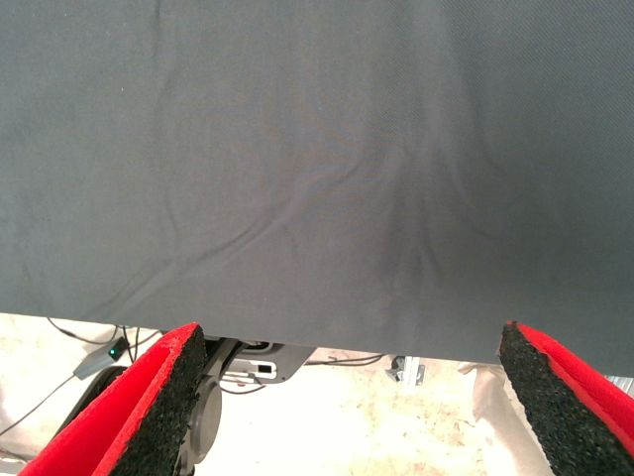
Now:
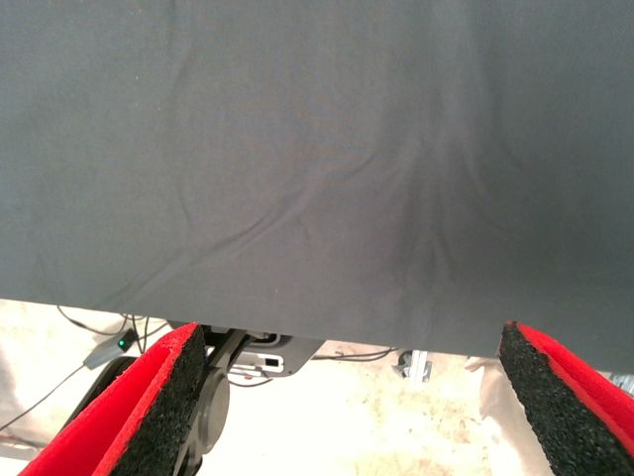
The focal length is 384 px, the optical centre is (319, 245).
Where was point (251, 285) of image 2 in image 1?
[239, 293]
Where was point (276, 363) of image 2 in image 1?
[269, 369]
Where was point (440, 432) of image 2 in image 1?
[434, 436]
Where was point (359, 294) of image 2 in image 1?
[347, 301]
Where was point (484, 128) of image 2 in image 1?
[466, 137]
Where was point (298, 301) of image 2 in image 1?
[287, 310]
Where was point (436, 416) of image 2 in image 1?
[430, 420]
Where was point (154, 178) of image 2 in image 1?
[140, 188]
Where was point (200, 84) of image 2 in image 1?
[186, 96]
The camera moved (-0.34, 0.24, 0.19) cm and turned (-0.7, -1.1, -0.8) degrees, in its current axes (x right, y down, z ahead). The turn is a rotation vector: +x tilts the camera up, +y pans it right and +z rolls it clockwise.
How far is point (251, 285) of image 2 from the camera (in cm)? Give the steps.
Match in image 1: (239, 293)
Lens distortion: small
With the camera's turn undone = (239, 293) rotated by (0.7, 1.1, 0.8) degrees = (246, 287)
Parallax in x = 246 - 251 = -5 px, too small to triangulate
Depth by eye: about 26.8 cm
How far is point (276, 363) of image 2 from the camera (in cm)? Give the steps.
Match in image 1: (269, 369)
Lens distortion: small
With the camera's turn undone = (269, 369) rotated by (0.7, 1.1, 0.8) degrees = (275, 363)
Parallax in x = 275 - 276 = -1 px, too small to triangulate
Depth by eye: about 111.8 cm
